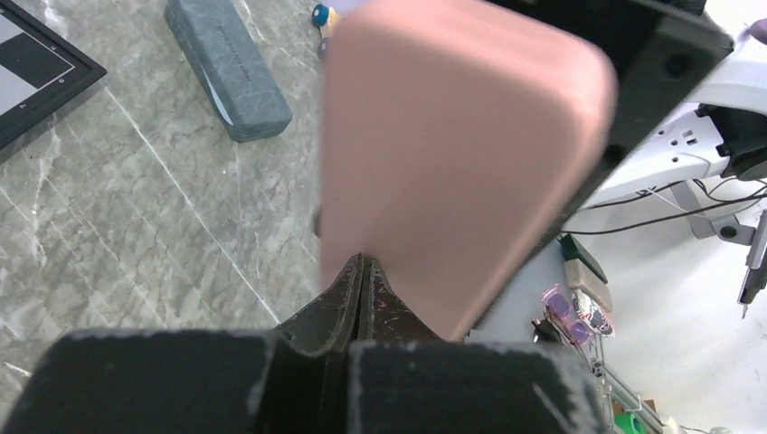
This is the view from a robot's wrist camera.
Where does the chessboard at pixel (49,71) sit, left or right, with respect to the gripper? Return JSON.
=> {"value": "left"}
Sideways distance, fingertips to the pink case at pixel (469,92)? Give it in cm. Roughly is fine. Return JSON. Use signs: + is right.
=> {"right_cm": 3}
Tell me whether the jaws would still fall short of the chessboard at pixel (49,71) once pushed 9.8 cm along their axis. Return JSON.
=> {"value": true}
